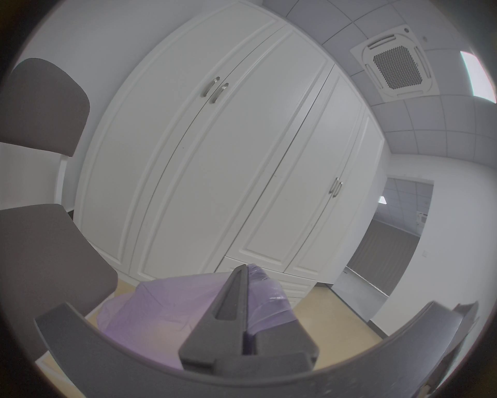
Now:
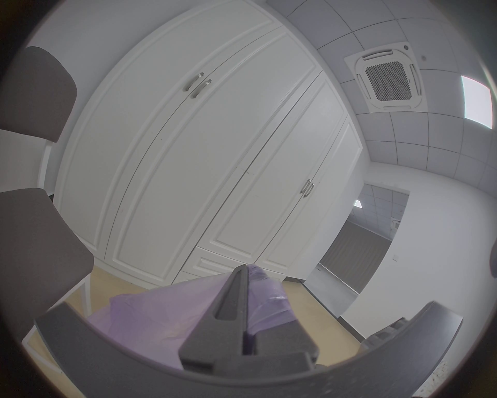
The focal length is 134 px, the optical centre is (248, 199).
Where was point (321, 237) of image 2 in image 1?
[349, 238]
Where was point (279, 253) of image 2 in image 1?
[310, 259]
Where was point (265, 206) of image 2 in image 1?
[294, 210]
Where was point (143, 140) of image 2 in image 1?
[164, 150]
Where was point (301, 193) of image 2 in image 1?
[330, 194]
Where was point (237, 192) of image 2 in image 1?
[265, 197]
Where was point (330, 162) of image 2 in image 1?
[355, 158]
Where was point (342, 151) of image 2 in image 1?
[366, 145]
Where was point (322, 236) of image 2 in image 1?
[349, 237]
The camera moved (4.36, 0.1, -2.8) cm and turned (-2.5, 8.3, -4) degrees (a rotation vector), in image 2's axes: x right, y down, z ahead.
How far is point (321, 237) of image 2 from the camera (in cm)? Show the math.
Match in image 1: (349, 238)
Lens distortion: too large to triangulate
Estimated depth: about 206.4 cm
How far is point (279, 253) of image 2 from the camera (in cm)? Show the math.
Match in image 1: (310, 259)
Lens distortion: too large to triangulate
Estimated depth: about 88.4 cm
